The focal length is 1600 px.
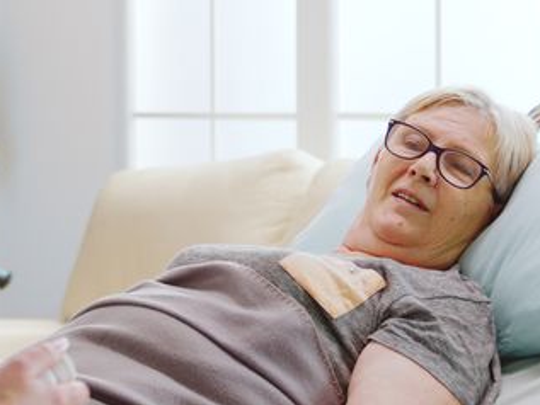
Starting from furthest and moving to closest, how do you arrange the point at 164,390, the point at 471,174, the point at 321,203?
the point at 321,203
the point at 471,174
the point at 164,390

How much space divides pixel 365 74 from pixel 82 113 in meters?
1.04

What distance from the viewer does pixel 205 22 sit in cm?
411

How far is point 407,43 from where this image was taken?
11.6ft

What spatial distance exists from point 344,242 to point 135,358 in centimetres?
47

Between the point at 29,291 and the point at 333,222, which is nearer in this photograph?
the point at 333,222

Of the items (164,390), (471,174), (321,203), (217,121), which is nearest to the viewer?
(164,390)

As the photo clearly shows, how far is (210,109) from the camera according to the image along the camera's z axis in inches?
162

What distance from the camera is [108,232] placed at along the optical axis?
3.56 meters

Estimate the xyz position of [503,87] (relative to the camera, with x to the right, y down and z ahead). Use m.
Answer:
(0.49, -0.24, 3.32)

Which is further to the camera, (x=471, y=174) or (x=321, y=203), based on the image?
(x=321, y=203)

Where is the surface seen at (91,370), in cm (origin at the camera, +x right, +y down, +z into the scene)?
(-21, 20, 187)

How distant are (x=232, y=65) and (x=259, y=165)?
2.47 ft

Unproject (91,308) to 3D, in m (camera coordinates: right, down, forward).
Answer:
(-0.23, 0.14, 2.03)

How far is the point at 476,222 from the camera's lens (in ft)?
7.22

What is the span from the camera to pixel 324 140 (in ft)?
12.2

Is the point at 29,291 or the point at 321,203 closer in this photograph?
the point at 321,203

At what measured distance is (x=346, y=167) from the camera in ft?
10.3

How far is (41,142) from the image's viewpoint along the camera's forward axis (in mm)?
4513

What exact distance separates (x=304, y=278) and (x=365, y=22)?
5.66 feet

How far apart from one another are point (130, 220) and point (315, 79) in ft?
1.85

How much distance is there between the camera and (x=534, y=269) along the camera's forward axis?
6.73ft

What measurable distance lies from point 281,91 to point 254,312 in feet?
6.44
